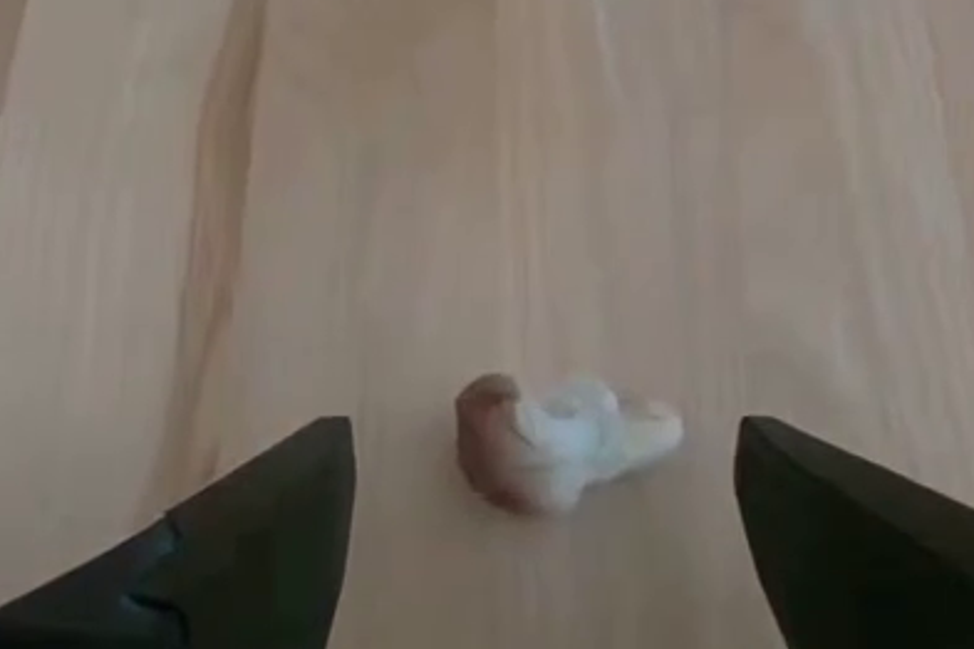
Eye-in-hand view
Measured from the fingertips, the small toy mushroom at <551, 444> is 0.4 in away.
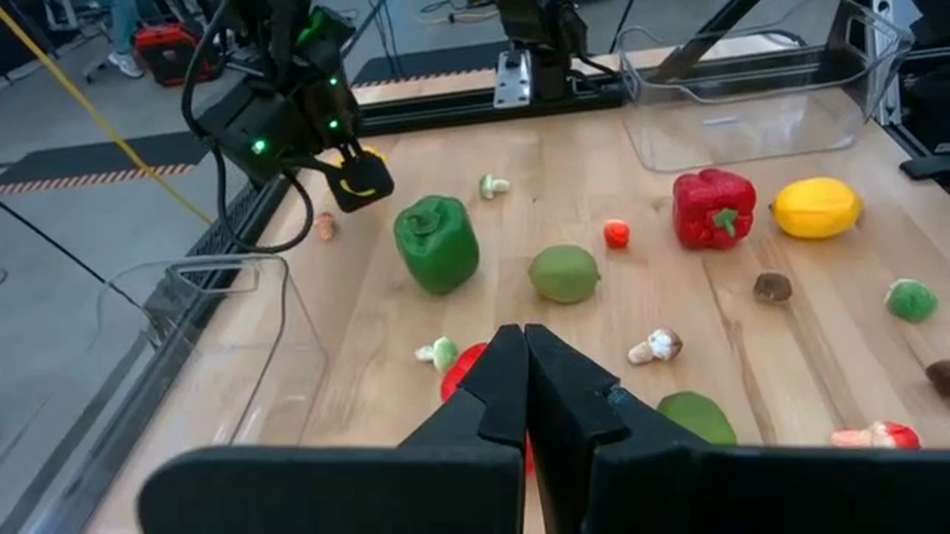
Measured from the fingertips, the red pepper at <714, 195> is 14.8 in away.
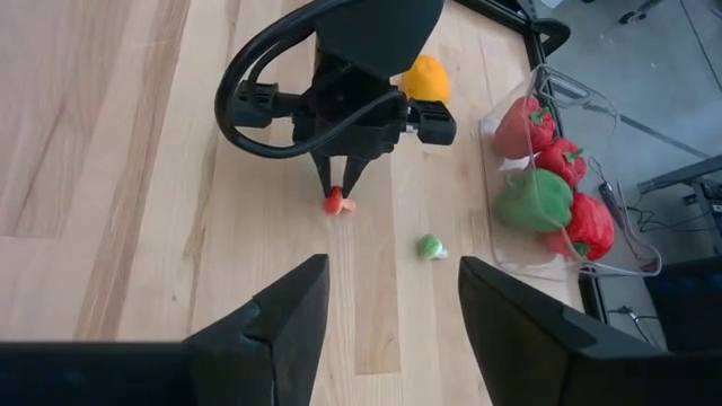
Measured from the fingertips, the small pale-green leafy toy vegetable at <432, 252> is 11.3 in away.
